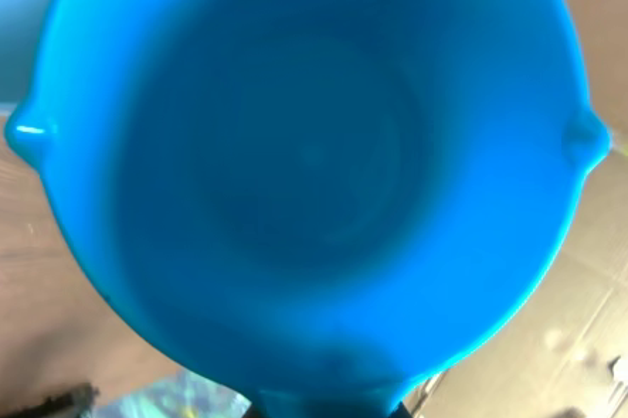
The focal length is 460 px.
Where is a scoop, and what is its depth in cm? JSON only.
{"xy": [314, 159], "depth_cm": 11.3}
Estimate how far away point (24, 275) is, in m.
0.413
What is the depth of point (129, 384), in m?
0.736
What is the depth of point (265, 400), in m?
0.076
